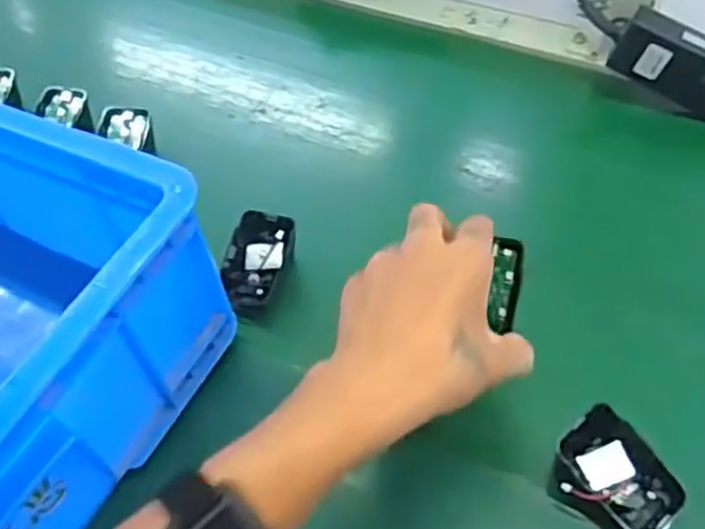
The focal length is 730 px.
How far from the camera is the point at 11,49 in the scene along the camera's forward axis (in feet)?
5.991

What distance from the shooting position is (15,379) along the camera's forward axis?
33.6 cm

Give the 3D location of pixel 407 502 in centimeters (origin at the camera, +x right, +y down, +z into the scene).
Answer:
(3.4, 14.9, 46.9)

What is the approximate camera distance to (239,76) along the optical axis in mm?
713

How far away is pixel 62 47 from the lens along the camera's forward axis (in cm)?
192.1

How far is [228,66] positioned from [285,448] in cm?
50.9

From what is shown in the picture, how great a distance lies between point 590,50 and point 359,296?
17.41 inches

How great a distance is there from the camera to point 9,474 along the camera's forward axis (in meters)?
0.334

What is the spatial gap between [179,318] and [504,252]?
199 mm

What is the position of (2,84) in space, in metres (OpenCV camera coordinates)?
(-0.331, -0.171, 0.684)

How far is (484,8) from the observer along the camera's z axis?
0.749 m

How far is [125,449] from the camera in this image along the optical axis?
43.8cm

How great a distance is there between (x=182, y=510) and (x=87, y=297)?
0.124 meters

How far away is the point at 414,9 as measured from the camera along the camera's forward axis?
76.3 cm

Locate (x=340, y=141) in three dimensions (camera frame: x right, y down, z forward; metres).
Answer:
(-0.011, -0.110, 0.648)

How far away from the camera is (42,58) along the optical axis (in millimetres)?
1896
